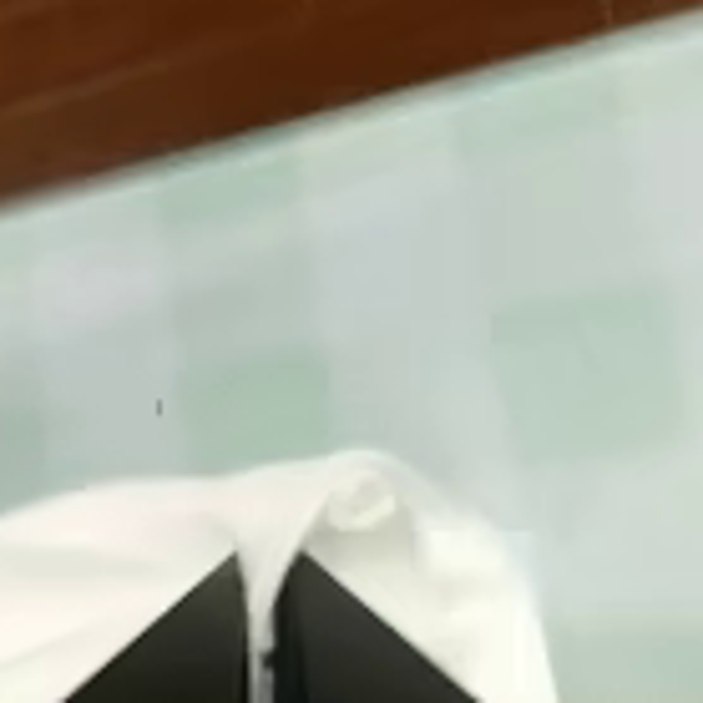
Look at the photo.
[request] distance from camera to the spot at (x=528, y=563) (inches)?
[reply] I'd estimate 10.7 inches.
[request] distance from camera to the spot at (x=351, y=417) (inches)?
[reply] I'd estimate 11.4 inches.
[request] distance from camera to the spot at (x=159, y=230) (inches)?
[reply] I'd estimate 12.5 inches.
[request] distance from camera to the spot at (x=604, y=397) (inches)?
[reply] I'd estimate 10.8 inches.
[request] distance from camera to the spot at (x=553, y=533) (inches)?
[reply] I'd estimate 10.7 inches.
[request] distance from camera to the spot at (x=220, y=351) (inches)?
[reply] I'd estimate 12.0 inches.
